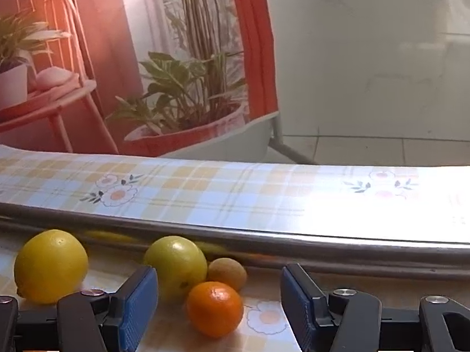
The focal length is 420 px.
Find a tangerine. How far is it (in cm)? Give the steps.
Position in the image: (215, 308)
Opposite edges: (193, 287), (235, 328)
Apparent size = sqrt((235 - 193)^2 + (328 - 287)^2) = 59 px
True size: about 3.8 cm
Depth = focal length * true size / apparent size = 420 * 3.8 / 59 = 27.1 cm
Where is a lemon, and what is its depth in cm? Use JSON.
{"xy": [52, 262], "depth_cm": 29.6}
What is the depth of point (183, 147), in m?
1.124
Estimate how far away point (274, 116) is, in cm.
126.2
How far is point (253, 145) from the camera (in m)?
1.250
